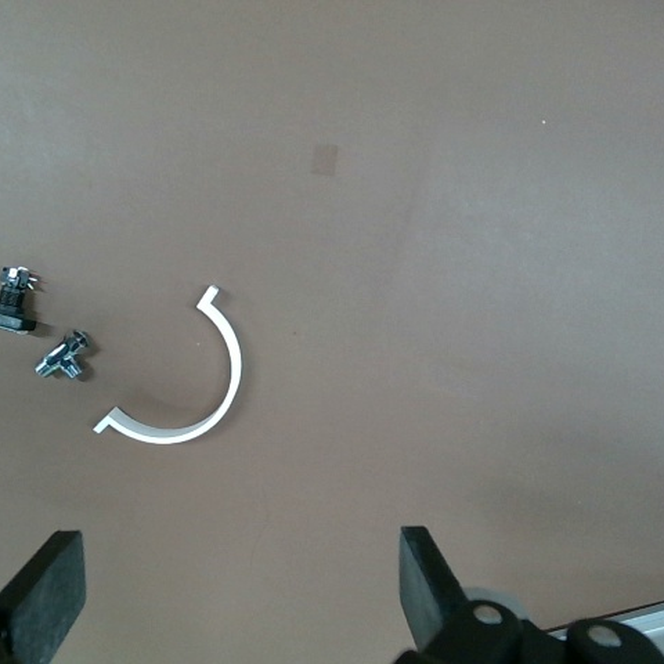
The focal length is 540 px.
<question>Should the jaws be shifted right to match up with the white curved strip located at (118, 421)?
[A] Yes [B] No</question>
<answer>[B]</answer>
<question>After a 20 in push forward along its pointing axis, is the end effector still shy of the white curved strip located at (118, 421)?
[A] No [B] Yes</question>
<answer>[A]</answer>
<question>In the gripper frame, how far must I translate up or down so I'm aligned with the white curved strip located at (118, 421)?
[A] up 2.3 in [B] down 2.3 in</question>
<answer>[B]</answer>
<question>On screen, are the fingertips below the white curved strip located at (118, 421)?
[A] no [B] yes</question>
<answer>[B]</answer>
